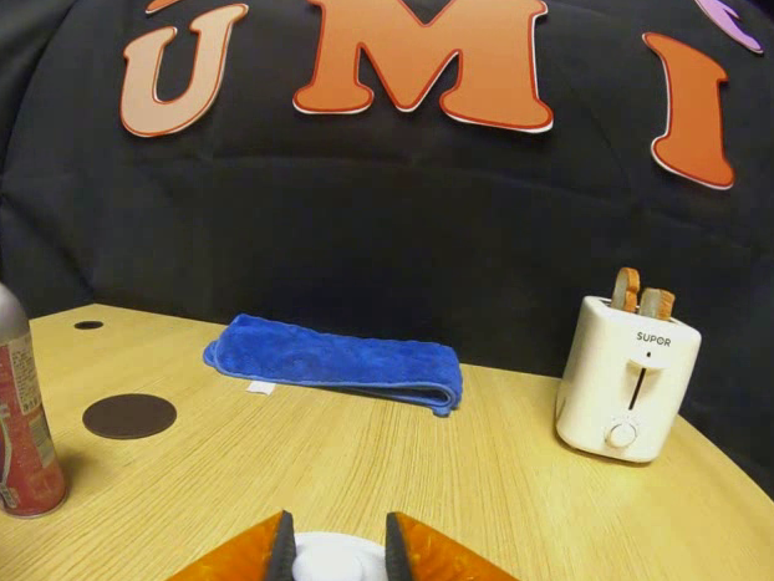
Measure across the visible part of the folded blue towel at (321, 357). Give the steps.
Actual size ~ 34.1 cm
Edges: (218, 337), (462, 384)
Apparent size = sqrt((462 - 218)**2 + (384 - 337)**2) = 248 px
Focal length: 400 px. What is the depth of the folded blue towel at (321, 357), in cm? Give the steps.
Distance from the camera = focal length * actual size / apparent size = 400 * 34.1 / 248 = 55.0 cm
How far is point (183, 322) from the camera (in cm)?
68.7
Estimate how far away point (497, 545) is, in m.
0.227
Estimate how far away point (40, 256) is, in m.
0.643
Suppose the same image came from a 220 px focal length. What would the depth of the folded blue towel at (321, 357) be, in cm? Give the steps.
Distance from the camera = focal length * actual size / apparent size = 220 * 34.1 / 248 = 30.2 cm
